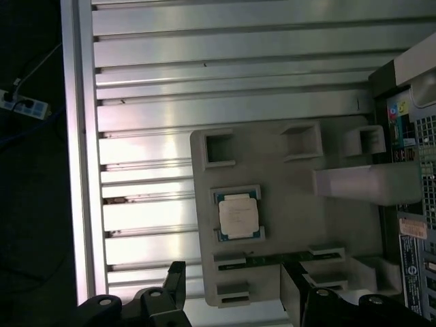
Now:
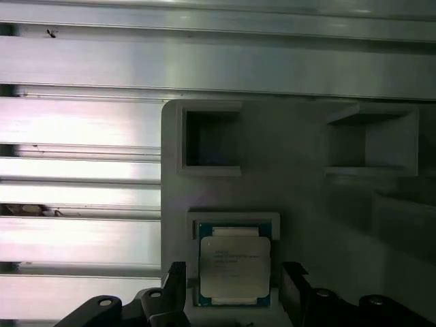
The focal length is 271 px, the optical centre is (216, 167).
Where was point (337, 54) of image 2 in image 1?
[281, 95]
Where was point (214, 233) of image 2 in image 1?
[225, 199]
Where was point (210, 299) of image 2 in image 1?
[227, 235]
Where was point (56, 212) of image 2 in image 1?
[133, 200]
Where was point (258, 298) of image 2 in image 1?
[253, 232]
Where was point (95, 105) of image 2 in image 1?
[151, 137]
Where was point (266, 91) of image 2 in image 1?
[244, 120]
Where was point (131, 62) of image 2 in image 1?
[168, 112]
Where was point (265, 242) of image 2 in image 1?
[253, 201]
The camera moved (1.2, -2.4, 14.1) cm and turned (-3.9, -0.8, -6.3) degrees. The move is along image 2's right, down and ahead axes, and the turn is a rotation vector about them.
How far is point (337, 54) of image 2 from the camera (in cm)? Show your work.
Match in image 1: (281, 95)
Lens distortion: small
With the camera's turn undone = (281, 95) rotated by (3.9, 0.8, 6.3) degrees = (295, 83)
Shift in x = 295 − 337 = -42 px
Pixels from centre = 295 − 216 = 79 px
Depth = (focal length × move right − pixels from centre × move ahead) ÷ shift = (271 × 1.2 − 79 × 14.1) ÷ (-42) = (325.2 − 1113.9) ÷ (-42) = -788.7 ÷ (-42) = 18.8 cm
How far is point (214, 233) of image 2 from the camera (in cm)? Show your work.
Match in image 1: (225, 199)
Lens distortion: small
With the camera's turn undone = (225, 199) rotated by (3.9, 0.8, 6.3) degrees = (226, 181)
Shift in y = 181 − 233 = -52 px
Pixels from centre = 181 − 167 = 14 px
Depth = (focal length × move down − pixels from centre × move ahead) ÷ shift = (271 × (-2.4) − 14 × 14.1) ÷ (-52) = (-650.4 − 197.4) ÷ (-52) = -847.8 ÷ (-52) = 16.3 cm
